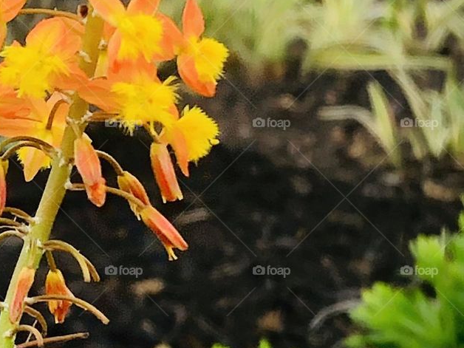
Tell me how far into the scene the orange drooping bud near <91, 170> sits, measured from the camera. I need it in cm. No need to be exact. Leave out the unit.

26

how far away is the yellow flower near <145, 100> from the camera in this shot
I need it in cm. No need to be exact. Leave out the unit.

27

